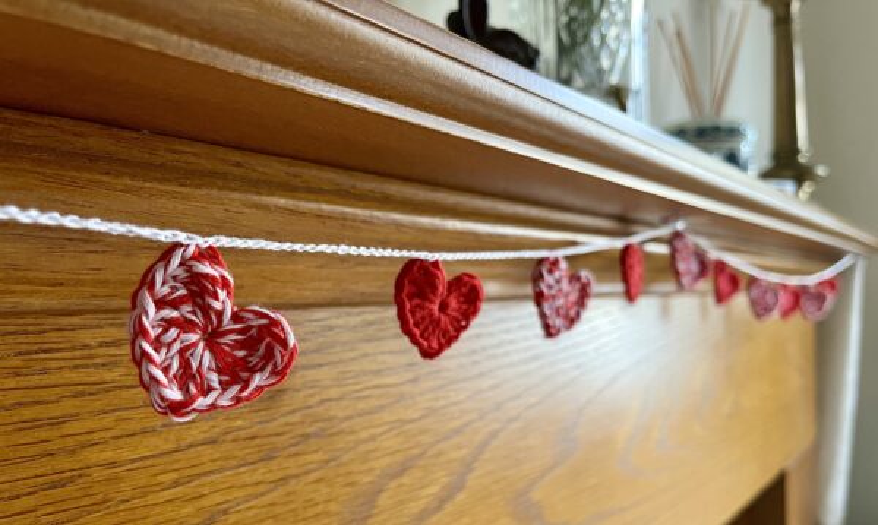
(1) What depth would a depth sensor at the camera report for the blue and white porcelain jar? Round it.
Solution: approximately 1.3 meters
